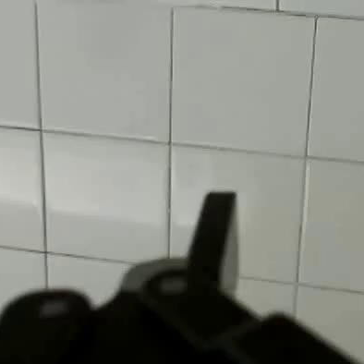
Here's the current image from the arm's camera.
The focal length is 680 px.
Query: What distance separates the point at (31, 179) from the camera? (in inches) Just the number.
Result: 23.9
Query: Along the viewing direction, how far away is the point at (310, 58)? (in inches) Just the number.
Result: 19.8
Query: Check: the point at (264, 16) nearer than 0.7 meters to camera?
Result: Yes.
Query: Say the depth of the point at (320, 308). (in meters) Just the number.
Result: 0.569
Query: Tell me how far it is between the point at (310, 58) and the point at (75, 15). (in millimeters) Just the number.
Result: 189
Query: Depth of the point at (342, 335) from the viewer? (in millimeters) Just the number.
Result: 570
